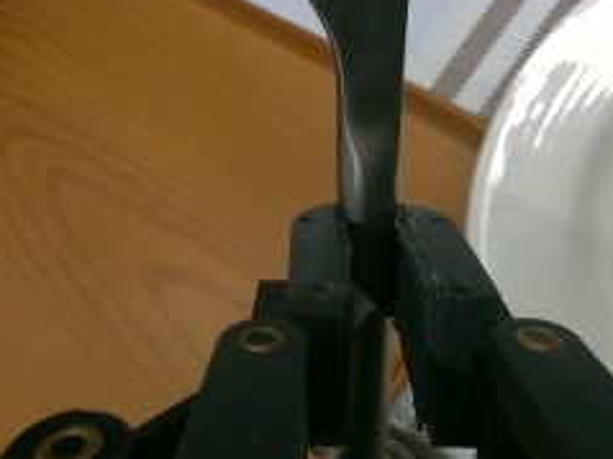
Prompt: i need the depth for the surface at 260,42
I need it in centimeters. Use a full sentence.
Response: Relative to the camera, the surface at 260,42 sits at a depth of 25 cm.

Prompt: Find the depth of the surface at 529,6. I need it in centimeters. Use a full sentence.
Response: The depth of the surface at 529,6 is 21 cm.

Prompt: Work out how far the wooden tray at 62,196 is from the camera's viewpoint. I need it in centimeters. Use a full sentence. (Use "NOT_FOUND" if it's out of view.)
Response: From where the picture was taken, the wooden tray at 62,196 is about 28 cm away.

